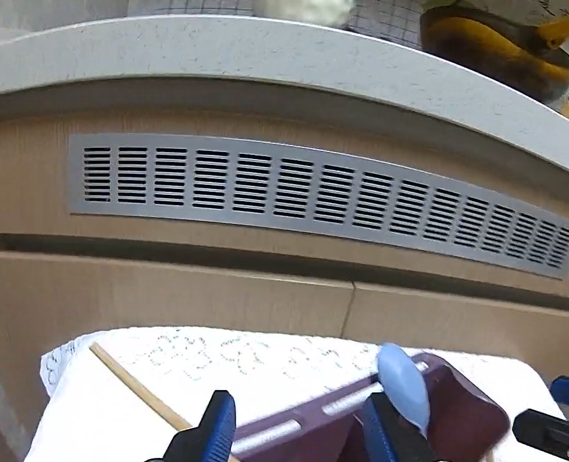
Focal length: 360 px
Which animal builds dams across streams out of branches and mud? The beaver builds dams out of branches and mud.
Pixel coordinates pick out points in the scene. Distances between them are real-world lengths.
Distance from point column 248, row 450 to point column 194, row 83? Around 11.0 in.
How much distance lies between the wooden chopstick near column 155, row 406 and the long grey vent grille near column 326, row 196, point to point? Around 9.8 in.
how far apart point column 26, row 217 and point column 340, row 330 Around 14.7 in.
Need depth of the long grey vent grille near column 326, row 196 from the camera. Around 13.0 in.
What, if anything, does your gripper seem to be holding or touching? A thin wooden stick passes by my left finger and a pale blue utensil is next to my right one, but I can't tell whether I'm gripping either of them.
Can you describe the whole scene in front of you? I'm looking at a white patterned surface with a dark purple container, a thin wooden stick and a pale blue utensil near my gripper. Behind them is a wood-toned cabinet front with a long slotted metal panel, topped by a curved light grey counter. A dark and yellow rounded object sits on the counter at the upper right.
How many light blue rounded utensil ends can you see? I can see one light blue rounded utensil end.
